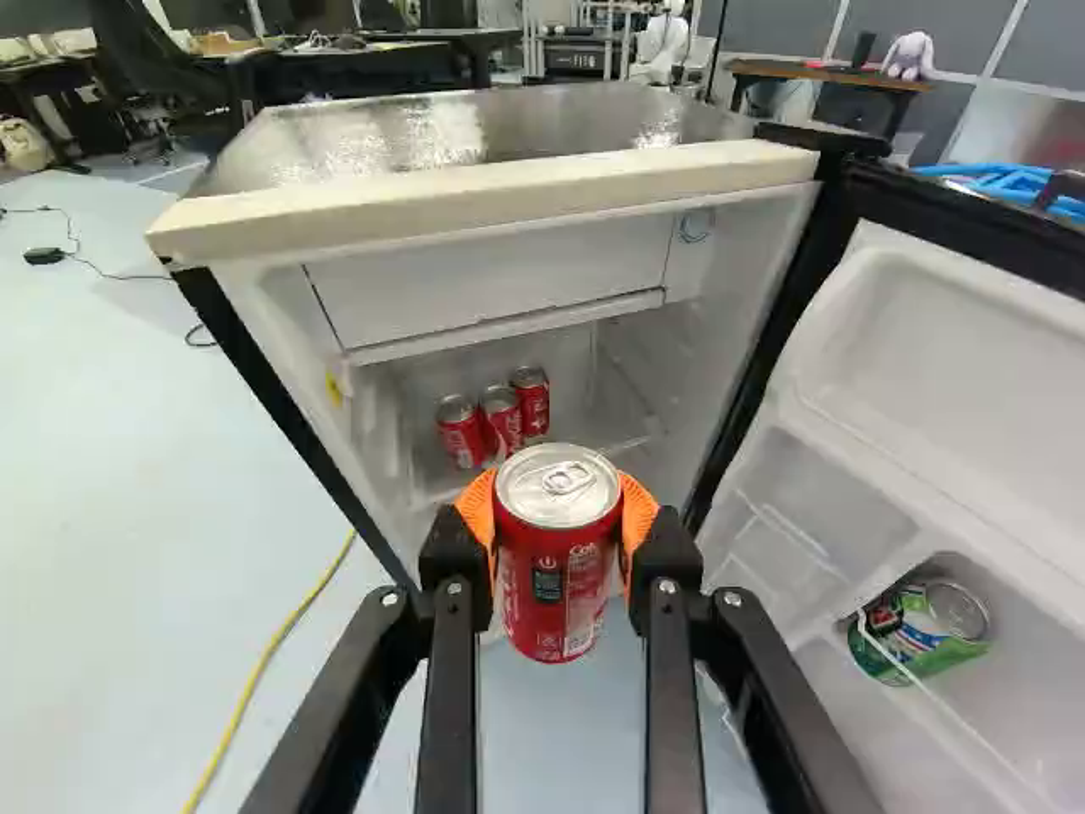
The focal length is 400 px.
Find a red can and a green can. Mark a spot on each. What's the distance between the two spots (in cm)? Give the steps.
Red can: pixel (458, 414), depth: about 53.0 cm
Green can: pixel (933, 623), depth: about 31.9 cm
Difference in the image plane: about 46.9 cm
Depth difference = 53.0 - 31.9 = 21.1 cm
Straight-line distance = sqrt(difference in the image plane^2 + depth difference^2) = sqrt(46.9^2 + 21.1^2) = 51.4 cm
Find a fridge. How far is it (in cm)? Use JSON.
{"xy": [823, 343], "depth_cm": 31.1}
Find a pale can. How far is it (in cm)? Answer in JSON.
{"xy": [529, 380], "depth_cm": 57.6}
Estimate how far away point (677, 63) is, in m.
2.32
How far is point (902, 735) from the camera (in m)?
0.37
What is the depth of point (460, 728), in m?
0.09
